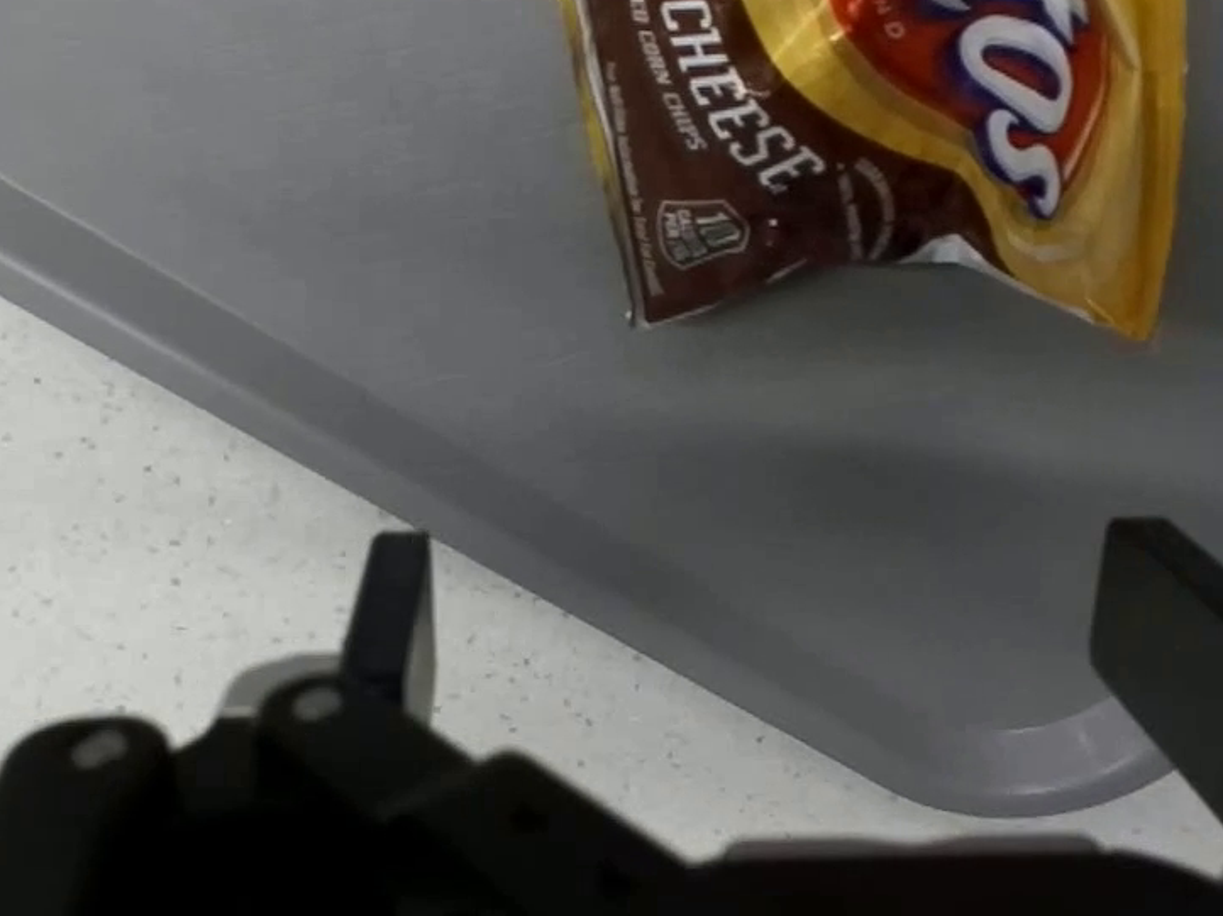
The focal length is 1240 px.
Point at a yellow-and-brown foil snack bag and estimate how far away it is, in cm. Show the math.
Position in the image: (879, 11)
Edges: (581, 88), (1183, 88)
Size in pixels = 1183 − 581 = 602 px
Physical size ≈ 11.1 cm
Distance = focal length × physical size ÷ size in pixels = 1240 × 11.1 ÷ 602 = 22.9 cm
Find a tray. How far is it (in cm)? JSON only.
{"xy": [163, 70], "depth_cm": 28.2}
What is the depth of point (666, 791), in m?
0.390
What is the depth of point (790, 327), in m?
0.302
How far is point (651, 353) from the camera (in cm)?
30.9
